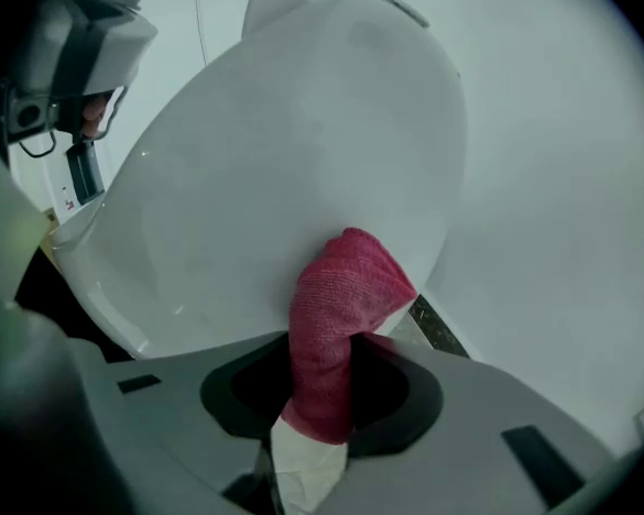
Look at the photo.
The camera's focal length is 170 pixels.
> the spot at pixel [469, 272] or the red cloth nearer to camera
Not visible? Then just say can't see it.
red cloth
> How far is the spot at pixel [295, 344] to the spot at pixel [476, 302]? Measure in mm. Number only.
390
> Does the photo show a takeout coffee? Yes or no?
No
